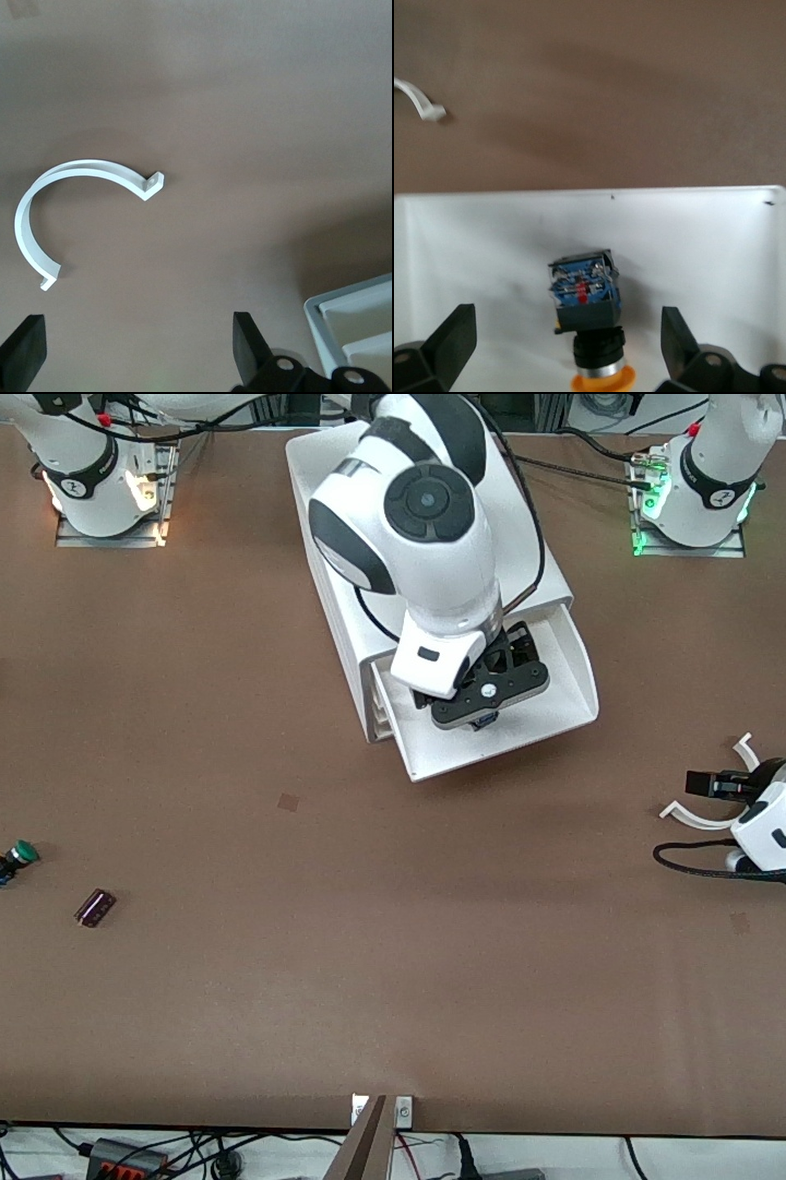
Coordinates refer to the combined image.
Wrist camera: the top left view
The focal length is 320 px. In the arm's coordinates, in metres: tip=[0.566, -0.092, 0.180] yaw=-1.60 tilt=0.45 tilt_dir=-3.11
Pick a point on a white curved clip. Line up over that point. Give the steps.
White curved clip: pixel (26, 219)
Going straight down, the gripper lands at: (143, 169)
Gap right in the image ~ -0.130 m
Gap up in the image ~ -0.050 m
Image right, in the arm's axes = (cos(yaw), sin(yaw)) = (cos(-1.60), sin(-1.60)) = (-0.029, -1.000)
Image up, in the arm's axes = (-sin(yaw), cos(yaw)) = (1.000, -0.029)
Move = gap right * image right + gap up * image up = -0.130 * (-0.029, -1.000) + (-0.050) * (1.000, -0.029) = (-0.046, 0.131) m
Target = tip + move = (0.566, -0.092) + (-0.046, 0.131) = (0.520, 0.039) m
Length of the move = sqrt((-0.046)**2 + 0.131**2) = 0.139 m
Lined up before moving (within 0.02 m)? 0.139 >= 0.02, so no
